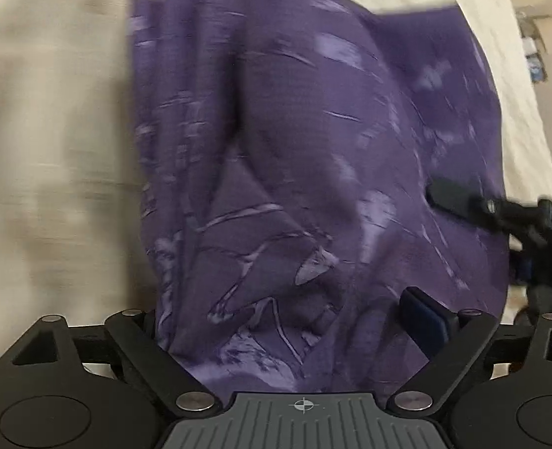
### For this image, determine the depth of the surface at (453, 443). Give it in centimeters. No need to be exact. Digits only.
5

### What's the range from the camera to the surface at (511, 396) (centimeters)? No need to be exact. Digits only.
6

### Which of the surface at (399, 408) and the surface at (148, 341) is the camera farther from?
surface at (148, 341)

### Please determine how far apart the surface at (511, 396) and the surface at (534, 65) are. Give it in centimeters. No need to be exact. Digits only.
195

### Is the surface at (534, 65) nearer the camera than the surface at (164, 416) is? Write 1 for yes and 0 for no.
0

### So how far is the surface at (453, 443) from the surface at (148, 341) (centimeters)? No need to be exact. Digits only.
7

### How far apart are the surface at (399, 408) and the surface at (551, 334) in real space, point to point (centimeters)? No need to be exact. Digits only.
5

